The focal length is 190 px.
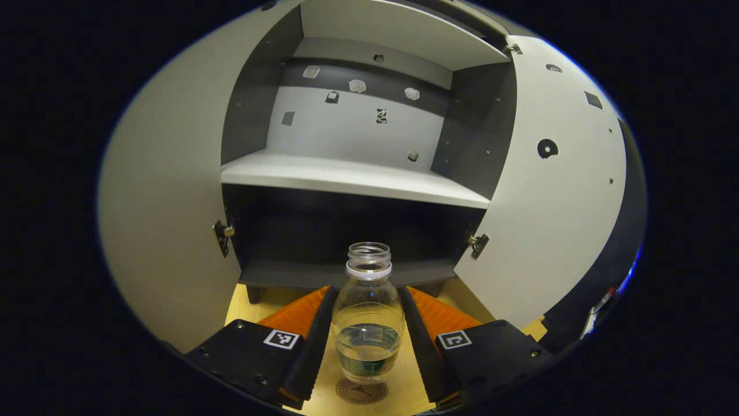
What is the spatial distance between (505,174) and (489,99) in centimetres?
22.3

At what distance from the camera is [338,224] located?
454 millimetres

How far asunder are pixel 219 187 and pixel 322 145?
0.314m

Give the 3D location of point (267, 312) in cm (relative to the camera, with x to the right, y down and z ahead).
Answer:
(-21.5, 24.3, 29.0)

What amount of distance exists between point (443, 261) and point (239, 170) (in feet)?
1.401

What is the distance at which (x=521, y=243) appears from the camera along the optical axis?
216 millimetres

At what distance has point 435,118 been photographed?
454 millimetres

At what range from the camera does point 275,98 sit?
34.0 centimetres

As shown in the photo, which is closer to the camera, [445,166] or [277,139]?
[277,139]

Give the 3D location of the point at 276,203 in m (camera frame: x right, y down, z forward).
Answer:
(-0.246, -0.022, 0.446)

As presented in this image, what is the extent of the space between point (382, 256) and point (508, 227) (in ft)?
0.824

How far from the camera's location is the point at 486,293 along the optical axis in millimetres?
256

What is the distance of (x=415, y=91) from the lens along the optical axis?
40.2 cm

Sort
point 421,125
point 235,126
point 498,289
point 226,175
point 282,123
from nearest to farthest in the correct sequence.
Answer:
point 226,175 → point 235,126 → point 498,289 → point 282,123 → point 421,125

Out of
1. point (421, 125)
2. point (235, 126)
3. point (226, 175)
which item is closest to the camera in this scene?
point (226, 175)

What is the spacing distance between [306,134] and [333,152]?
90 millimetres

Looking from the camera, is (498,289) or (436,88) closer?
(498,289)

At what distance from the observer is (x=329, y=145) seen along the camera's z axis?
0.440 metres

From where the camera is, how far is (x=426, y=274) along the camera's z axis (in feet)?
1.092

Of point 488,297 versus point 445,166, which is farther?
point 445,166

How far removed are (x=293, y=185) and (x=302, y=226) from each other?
234mm

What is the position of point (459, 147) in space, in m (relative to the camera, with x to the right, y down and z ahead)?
(0.229, -0.183, 0.405)

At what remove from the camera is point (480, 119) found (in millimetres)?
327
